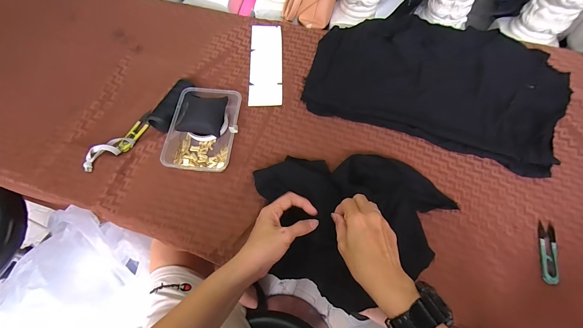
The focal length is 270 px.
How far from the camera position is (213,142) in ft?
1.70

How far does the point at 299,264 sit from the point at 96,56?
999mm

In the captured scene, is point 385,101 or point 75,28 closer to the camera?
point 385,101

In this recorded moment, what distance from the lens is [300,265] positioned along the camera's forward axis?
415mm

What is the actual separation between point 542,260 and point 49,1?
1362 mm

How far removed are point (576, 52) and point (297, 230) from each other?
0.76m

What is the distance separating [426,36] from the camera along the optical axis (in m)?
0.60

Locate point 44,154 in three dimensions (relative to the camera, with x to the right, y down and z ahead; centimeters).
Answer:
(-43.3, -1.7, 46.8)

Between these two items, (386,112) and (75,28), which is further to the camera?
(75,28)

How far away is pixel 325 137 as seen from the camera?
530 mm

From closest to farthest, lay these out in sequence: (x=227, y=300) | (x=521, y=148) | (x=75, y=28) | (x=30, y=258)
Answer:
(x=227, y=300), (x=521, y=148), (x=30, y=258), (x=75, y=28)

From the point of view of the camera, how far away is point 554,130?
530 millimetres

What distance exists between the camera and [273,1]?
69.7 cm

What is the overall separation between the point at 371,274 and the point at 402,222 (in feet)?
0.54

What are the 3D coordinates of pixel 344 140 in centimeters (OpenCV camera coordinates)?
(10.5, -4.7, 52.7)

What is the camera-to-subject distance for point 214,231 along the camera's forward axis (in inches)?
17.83

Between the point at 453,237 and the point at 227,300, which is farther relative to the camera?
the point at 453,237

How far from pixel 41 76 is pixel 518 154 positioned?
1.25m

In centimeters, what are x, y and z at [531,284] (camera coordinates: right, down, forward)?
(37.0, 18.7, 41.2)

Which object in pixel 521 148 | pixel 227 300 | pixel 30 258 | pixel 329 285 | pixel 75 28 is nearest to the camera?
pixel 227 300

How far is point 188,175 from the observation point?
1.622ft

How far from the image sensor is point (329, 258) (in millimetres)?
422

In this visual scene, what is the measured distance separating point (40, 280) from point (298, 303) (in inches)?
30.02
